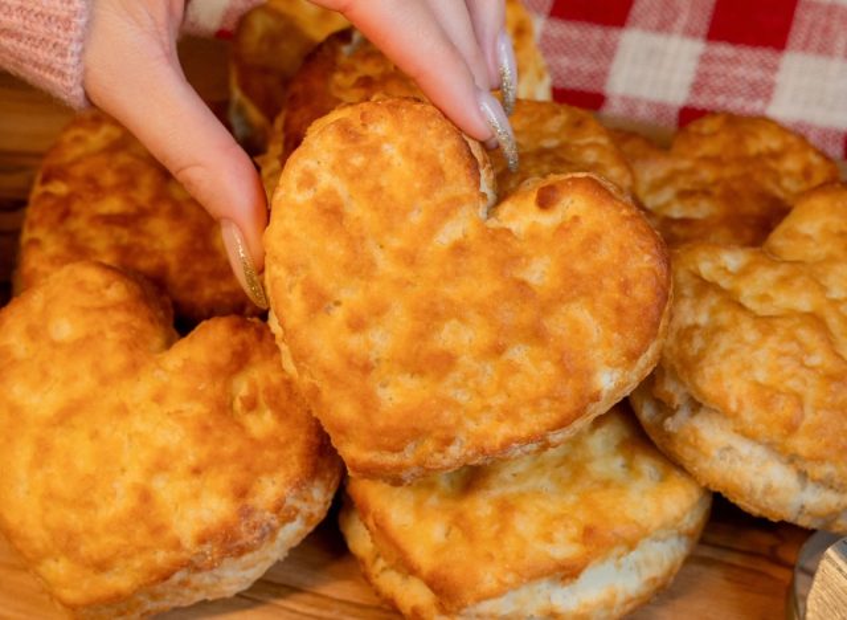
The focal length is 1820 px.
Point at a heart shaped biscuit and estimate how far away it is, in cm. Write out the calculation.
Pixel: (451, 294)
Edges: (273, 223), (646, 370)
Size in pixels = √((646 - 273)² + (370 - 223)²) = 401 px
Real size ≈ 7.7 cm
Depth = focal length · real size / size in pixels = 1820 · 7.7 / 401 = 34.9 cm
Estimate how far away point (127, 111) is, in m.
0.384
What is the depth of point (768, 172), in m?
0.441
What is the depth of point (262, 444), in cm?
37.7
